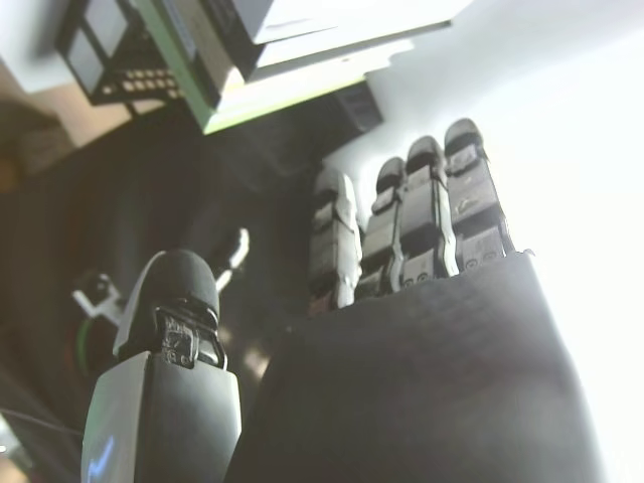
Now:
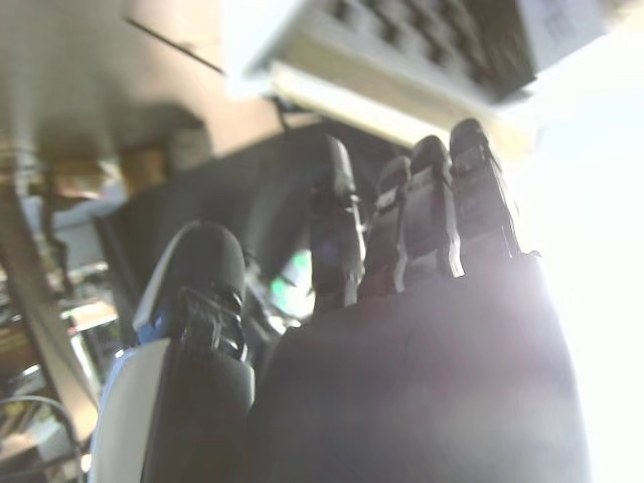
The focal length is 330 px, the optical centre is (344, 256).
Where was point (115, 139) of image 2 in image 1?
out of view
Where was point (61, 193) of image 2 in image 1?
out of view
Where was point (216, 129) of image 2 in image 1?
[72, 126]
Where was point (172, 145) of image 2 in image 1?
[23, 151]
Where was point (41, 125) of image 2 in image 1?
out of view
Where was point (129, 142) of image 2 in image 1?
out of view
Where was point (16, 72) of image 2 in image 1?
out of view
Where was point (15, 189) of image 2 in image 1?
out of view
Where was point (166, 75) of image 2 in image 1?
out of view
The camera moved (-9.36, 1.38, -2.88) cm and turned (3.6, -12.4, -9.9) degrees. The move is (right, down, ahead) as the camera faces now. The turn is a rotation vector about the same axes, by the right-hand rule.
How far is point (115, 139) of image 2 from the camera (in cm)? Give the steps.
In image 1: out of view, so can't triangulate
Estimated depth ~ 180.7 cm
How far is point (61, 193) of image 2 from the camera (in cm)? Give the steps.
In image 1: out of view, so can't triangulate
Estimated depth ~ 193.4 cm
